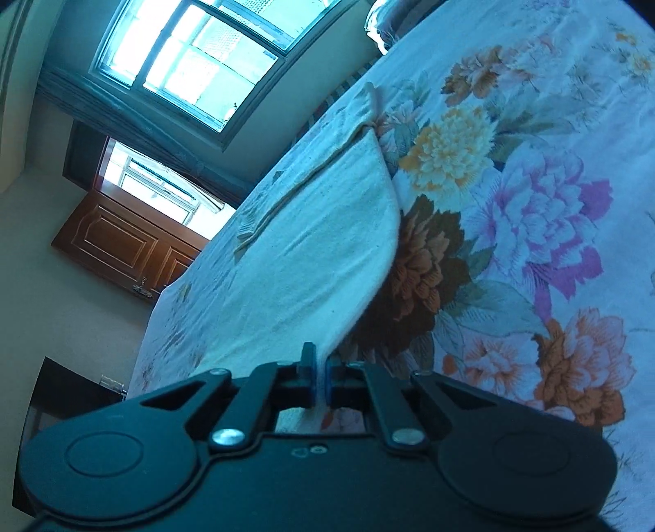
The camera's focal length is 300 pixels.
- farthest of the spot at (441, 70) and the wooden cabinet at (127, 242): the wooden cabinet at (127, 242)
- measured depth of the spot at (428, 50): 14.3 inches
- nearer the camera, the spot at (297, 44) or the spot at (324, 240): the spot at (324, 240)
- Euclidean the spot at (441, 70)–the wooden cabinet at (127, 242): 113.6 inches
